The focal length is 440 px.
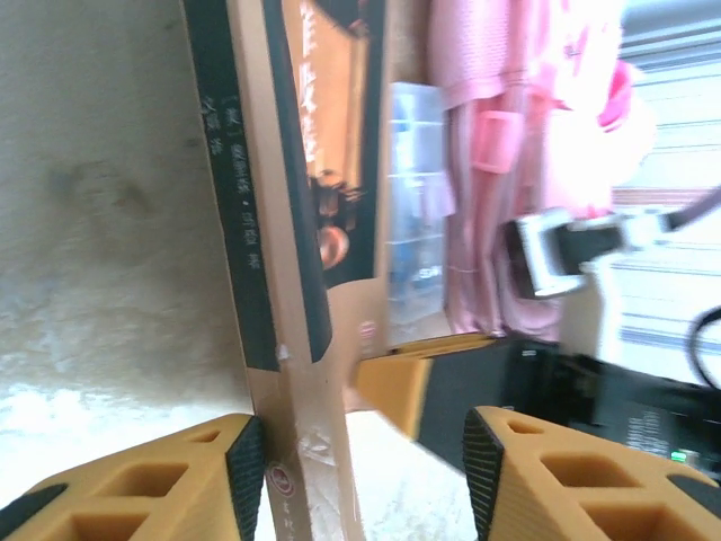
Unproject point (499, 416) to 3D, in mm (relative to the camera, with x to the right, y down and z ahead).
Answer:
(27, 28, 84)

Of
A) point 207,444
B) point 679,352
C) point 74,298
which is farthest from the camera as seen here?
point 679,352

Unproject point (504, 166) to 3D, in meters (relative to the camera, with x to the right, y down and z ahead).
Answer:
(0.080, -0.057, 0.239)

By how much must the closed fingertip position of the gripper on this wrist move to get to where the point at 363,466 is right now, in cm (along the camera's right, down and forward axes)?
(0.2, 7.4, 15.1)

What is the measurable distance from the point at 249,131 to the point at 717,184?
2.701 feet

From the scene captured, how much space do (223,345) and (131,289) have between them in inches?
1.62

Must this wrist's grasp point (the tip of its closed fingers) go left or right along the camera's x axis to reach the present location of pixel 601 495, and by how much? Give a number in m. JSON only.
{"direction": "right", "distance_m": 0.031}

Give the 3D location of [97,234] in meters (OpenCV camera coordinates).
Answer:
(-0.073, -0.010, 0.123)

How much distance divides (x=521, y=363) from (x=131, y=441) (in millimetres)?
143

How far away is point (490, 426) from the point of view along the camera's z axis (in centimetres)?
7.9

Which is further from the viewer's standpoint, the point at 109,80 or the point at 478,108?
the point at 478,108

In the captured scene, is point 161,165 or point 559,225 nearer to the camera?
point 161,165

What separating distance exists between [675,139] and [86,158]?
85.4cm

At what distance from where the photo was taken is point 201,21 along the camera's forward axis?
0.083 m

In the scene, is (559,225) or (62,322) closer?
(62,322)

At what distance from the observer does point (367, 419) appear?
0.795 ft

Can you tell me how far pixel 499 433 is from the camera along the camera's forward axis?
0.250 ft

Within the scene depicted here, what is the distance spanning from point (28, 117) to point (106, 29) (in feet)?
0.109

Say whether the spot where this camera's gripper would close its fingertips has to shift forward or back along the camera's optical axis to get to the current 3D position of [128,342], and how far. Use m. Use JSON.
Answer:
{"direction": "forward", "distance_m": 0.039}

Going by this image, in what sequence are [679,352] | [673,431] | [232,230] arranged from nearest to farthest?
1. [232,230]
2. [673,431]
3. [679,352]

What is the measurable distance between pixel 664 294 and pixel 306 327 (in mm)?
775

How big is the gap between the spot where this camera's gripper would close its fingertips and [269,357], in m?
0.026

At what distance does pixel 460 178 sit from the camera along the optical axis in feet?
0.806

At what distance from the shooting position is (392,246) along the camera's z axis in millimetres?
216

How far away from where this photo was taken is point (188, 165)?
0.469ft

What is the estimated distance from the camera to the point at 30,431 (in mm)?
114

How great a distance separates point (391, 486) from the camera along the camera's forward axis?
273 millimetres
